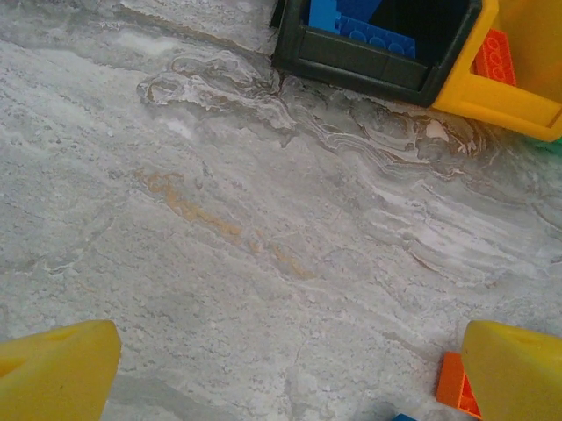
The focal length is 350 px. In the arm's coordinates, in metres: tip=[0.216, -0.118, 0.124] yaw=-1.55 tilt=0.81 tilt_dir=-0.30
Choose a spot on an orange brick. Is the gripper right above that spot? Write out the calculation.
Orange brick: at (494, 65)
Going straight down, the gripper lands at: (229, 331)
Offset right in the image ≈ 0.218 m
Offset up in the image ≈ 0.219 m
Image right, in the arm's axes = (cos(yaw), sin(yaw)) = (cos(-1.55), sin(-1.55)) = (0.021, -1.000)
Image up, in the arm's axes = (-sin(yaw), cos(yaw)) = (1.000, 0.021)
Move = offset right × image right + offset up × image up = 0.218 × (0.021, -1.000) + 0.219 × (1.000, 0.021) = (0.224, -0.213) m
Target = tip + move = (0.216, -0.118) + (0.224, -0.213) = (0.440, -0.331) m
Length of the move = √(0.224² + (-0.213)²) = 0.309 m
Lined up (within 0.02 m)? 0.309 ≥ 0.02, so no
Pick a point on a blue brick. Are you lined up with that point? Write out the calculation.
Blue brick: at (356, 30)
Going straight down, the gripper lands at: (229, 331)
Offset right in the image ≈ 0.076 m
Offset up in the image ≈ 0.207 m
Image right, in the arm's axes = (cos(yaw), sin(yaw)) = (cos(-1.55), sin(-1.55)) = (0.021, -1.000)
Image up, in the arm's axes = (-sin(yaw), cos(yaw)) = (1.000, 0.021)
Move = offset right × image right + offset up × image up = 0.076 × (0.021, -1.000) + 0.207 × (1.000, 0.021) = (0.209, -0.072) m
Target = tip + move = (0.216, -0.118) + (0.209, -0.072) = (0.425, -0.190) m
Length of the move = √(0.209² + (-0.072)²) = 0.221 m
Lined up (within 0.02 m)? 0.221 ≥ 0.02, so no
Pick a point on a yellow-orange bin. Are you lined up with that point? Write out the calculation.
Yellow-orange bin: at (528, 109)
Going straight down, the gripper lands at: (229, 331)
Offset right in the image ≈ 0.211 m
Offset up in the image ≈ 0.159 m
Image right, in the arm's axes = (cos(yaw), sin(yaw)) = (cos(-1.55), sin(-1.55)) = (0.021, -1.000)
Image up, in the arm's axes = (-sin(yaw), cos(yaw)) = (1.000, 0.021)
Move = offset right × image right + offset up × image up = 0.211 × (0.021, -1.000) + 0.159 × (1.000, 0.021) = (0.163, -0.208) m
Target = tip + move = (0.216, -0.118) + (0.163, -0.208) = (0.379, -0.326) m
Length of the move = √(0.163² + (-0.208)²) = 0.264 m
Lined up (within 0.02 m)? 0.264 ≥ 0.02, so no
